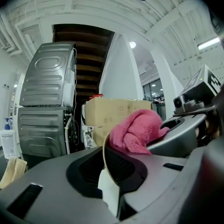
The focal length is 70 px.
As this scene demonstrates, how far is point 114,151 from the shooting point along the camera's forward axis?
0.085m

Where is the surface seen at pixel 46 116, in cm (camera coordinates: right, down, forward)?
(-54.1, 3.9, 40.0)

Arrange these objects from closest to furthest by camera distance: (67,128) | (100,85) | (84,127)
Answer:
(84,127) → (67,128) → (100,85)

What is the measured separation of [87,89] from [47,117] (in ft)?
5.471

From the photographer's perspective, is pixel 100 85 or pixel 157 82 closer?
pixel 100 85

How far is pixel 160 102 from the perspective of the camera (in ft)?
4.306

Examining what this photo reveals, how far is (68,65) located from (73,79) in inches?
7.05

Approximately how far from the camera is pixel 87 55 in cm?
119.6

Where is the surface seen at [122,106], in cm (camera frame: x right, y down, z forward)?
(6.9, -3.5, 42.3)

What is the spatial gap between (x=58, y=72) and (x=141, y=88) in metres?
0.973

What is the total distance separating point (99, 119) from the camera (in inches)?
14.09

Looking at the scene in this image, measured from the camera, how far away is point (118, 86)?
1174mm

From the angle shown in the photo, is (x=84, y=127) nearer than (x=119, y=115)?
Yes

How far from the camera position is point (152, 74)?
4.025 meters

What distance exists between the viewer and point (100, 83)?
189.7cm

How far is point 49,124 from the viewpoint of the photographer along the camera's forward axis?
40.8 cm

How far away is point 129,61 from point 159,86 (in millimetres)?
4781
